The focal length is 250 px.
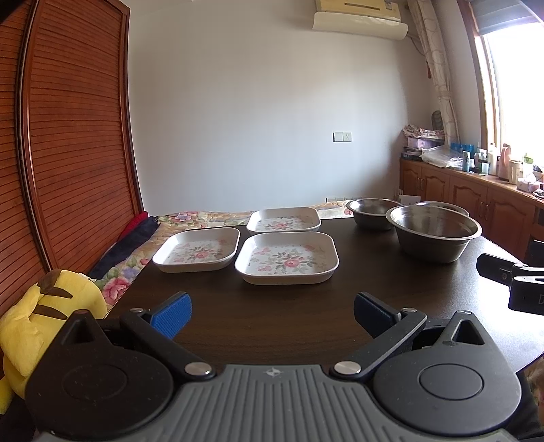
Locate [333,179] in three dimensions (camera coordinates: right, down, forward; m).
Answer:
(0.517, -0.544, 2.227)

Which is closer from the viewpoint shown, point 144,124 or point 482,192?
point 482,192

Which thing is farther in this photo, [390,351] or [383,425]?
[390,351]

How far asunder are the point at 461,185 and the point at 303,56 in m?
1.66

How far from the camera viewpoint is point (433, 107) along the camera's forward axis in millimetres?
1931

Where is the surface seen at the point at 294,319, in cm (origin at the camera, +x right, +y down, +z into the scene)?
(2.2, 9.1, 28.3)

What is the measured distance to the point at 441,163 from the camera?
1.55 meters

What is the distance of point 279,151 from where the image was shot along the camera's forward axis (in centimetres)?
213.2

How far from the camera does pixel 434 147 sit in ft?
5.93

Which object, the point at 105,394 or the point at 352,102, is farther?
the point at 352,102

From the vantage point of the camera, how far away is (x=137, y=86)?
1.82 meters

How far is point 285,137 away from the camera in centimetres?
209.0

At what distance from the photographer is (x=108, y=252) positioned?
2.927 ft

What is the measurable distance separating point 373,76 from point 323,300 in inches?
93.63

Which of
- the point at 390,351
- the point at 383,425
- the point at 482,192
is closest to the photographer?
the point at 383,425

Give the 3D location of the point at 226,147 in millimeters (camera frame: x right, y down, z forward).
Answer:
(-428, -802, 2099)

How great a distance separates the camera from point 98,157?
90.5 cm

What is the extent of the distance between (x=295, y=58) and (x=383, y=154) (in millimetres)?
1191

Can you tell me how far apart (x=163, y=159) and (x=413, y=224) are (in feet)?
7.27

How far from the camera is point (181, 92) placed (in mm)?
1886

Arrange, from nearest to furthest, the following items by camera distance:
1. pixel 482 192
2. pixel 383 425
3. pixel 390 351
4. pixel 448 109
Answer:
pixel 383 425, pixel 390 351, pixel 482 192, pixel 448 109

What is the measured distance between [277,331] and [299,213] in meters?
0.38

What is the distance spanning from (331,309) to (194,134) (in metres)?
2.16
